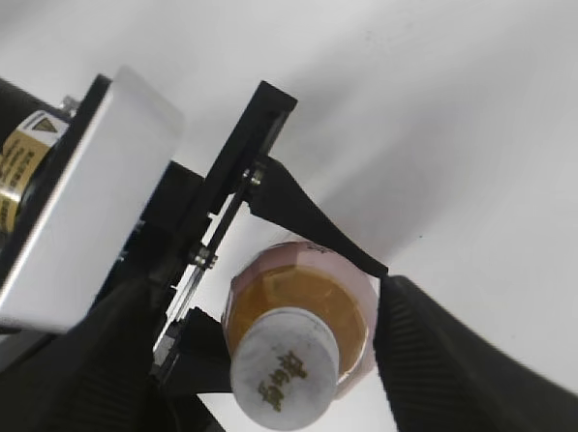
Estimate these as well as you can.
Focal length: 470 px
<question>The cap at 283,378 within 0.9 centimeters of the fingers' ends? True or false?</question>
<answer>false</answer>
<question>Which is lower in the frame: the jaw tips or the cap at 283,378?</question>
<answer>the cap at 283,378</answer>
